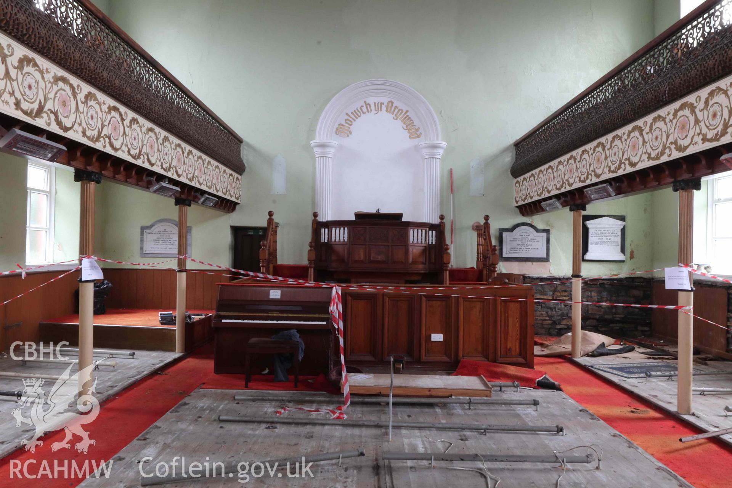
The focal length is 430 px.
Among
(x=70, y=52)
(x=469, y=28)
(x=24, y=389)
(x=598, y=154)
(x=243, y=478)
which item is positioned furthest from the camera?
(x=469, y=28)

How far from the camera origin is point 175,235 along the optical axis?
9.23m

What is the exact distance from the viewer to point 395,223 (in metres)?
7.51

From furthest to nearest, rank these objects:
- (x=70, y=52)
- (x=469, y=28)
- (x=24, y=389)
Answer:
1. (x=469, y=28)
2. (x=24, y=389)
3. (x=70, y=52)

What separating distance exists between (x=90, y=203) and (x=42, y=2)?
6.49ft

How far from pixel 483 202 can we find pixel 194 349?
21.5 ft

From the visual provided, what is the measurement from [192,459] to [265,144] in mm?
7296

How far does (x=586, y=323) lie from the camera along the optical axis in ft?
30.2

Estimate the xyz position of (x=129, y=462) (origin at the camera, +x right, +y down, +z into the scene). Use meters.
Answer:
(-1.84, 1.70, 3.38)

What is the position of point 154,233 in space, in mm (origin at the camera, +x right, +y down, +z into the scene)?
(-4488, -222, 9195)

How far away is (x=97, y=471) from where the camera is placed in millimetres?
3256

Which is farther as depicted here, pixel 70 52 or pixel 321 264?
pixel 321 264

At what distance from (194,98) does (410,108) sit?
4.73m

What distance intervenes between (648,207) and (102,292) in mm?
11085

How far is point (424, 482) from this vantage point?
10.4 feet

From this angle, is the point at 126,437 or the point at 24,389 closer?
the point at 126,437

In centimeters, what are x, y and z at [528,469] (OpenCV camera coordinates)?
(126, 175, 336)

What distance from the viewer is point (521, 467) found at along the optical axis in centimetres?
340

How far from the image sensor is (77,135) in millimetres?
4137

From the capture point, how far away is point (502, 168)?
9633mm

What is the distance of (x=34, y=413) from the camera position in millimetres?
4203

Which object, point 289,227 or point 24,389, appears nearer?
point 24,389

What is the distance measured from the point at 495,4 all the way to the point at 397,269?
6.55m
